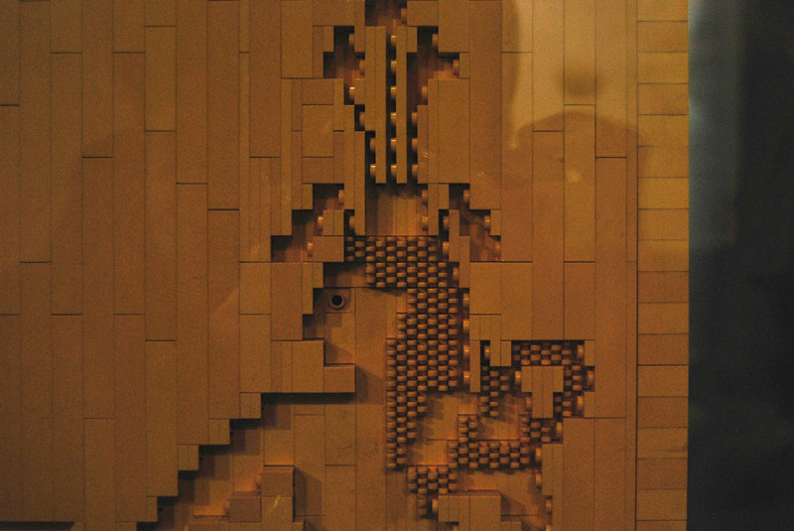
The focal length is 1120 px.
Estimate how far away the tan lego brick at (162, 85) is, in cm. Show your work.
Edge pixels: (161, 26), (160, 131)
Physical span ≈ 3.2 cm
Apparent span = √((161 − 160)² + (131 − 26)²) = 105 px
Depth = focal length × physical span / apparent span = 1120 × 3.2 / 105 = 34.1 cm
